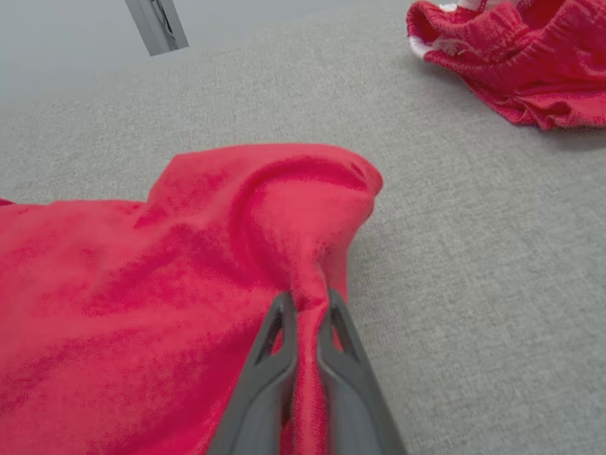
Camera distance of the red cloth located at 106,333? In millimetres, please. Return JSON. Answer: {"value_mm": 107}
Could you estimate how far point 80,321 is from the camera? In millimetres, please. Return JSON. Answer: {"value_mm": 110}
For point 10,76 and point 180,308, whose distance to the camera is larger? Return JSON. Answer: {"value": "point 10,76"}
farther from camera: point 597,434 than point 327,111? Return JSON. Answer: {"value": false}
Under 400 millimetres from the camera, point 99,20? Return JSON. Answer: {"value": false}
